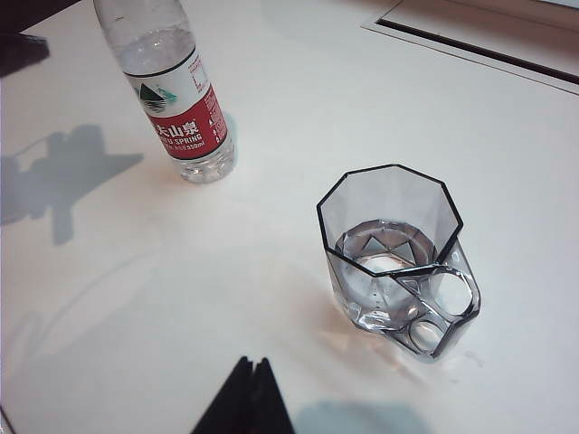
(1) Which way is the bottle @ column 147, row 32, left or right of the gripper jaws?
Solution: left
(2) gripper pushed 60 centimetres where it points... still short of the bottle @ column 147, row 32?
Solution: nope
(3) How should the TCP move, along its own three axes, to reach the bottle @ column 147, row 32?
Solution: left 9.5 centimetres, up 4.2 centimetres, forward 23.8 centimetres
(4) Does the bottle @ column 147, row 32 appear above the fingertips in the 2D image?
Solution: yep
